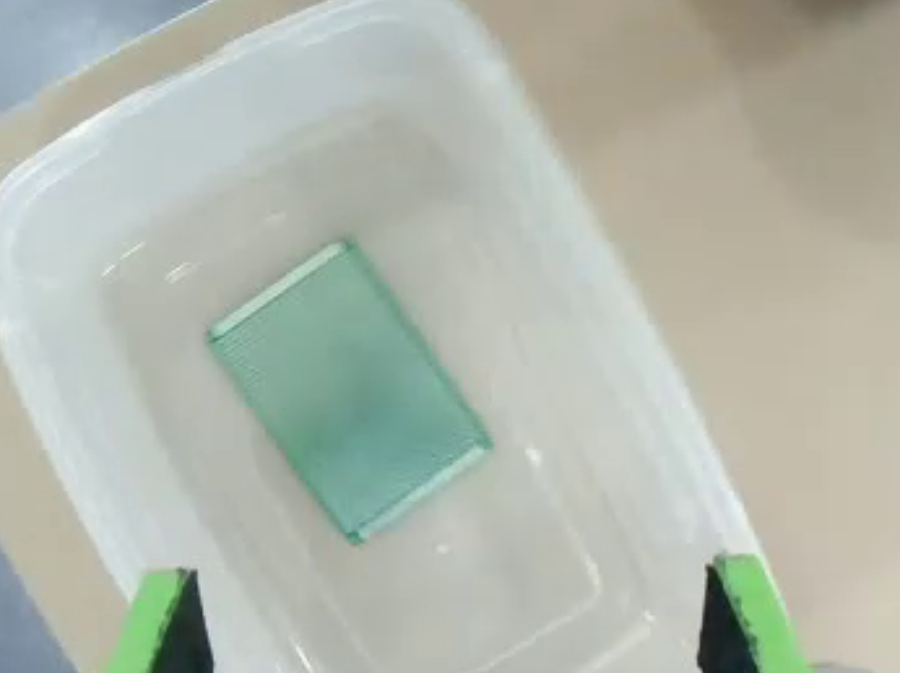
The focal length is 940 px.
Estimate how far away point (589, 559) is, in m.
0.433
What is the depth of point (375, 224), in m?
0.431
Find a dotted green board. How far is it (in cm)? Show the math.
Position in the image: (323, 354)
Endpoints: (275, 284), (424, 498)
Span in pixels = sqrt((424 - 275)**2 + (498 - 284)**2) = 261 px
Real span ~ 11.9 cm
Depth = focal length * real span / span in pixels = 940 * 11.9 / 261 = 42.9 cm
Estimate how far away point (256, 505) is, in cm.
41.8
